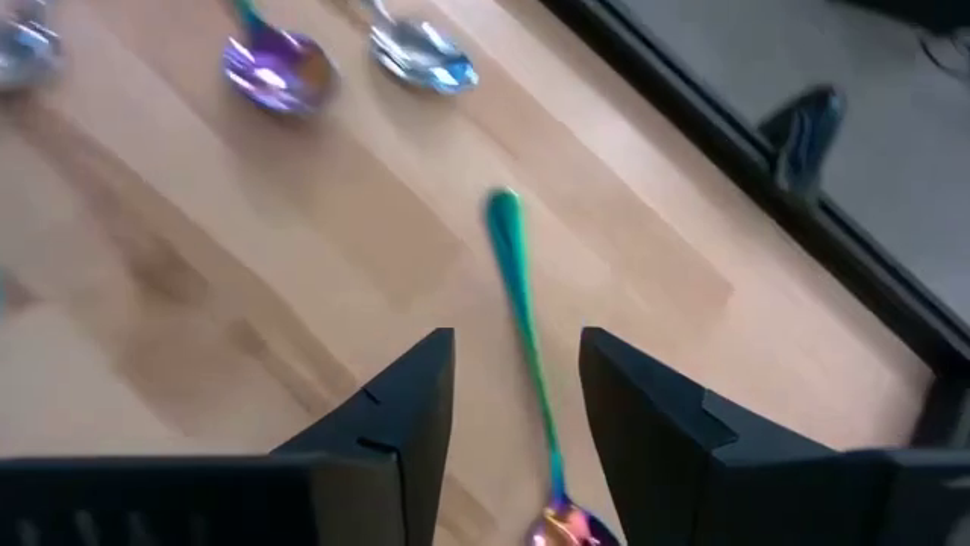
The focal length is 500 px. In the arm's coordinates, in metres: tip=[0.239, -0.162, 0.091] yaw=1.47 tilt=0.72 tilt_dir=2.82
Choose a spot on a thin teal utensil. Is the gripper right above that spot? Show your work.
Thin teal utensil: at (520, 296)
Where the gripper would land: (461, 397)
Offset right in the picture ≈ 0.026 m
Offset up in the picture ≈ 0.045 m
Picture right, in the arm's axes = (cos(yaw), sin(yaw)) = (cos(1.47), sin(1.47)) = (0.101, 0.995)
Picture up, in the arm's axes = (-sin(yaw), cos(yaw)) = (-0.995, 0.101)
Move = offset right × picture right + offset up × picture up = 0.026 × (0.101, 0.995) + 0.045 × (-0.995, 0.101) = (-0.042, 0.030) m
New position = tip + move = (0.239, -0.162) + (-0.042, 0.030) = (0.197, -0.132) m
Distance to move = √((-0.042)² + 0.030²) = 0.052 m
Lined up (within 0.02 m)? 0.052 ≥ 0.02, so no
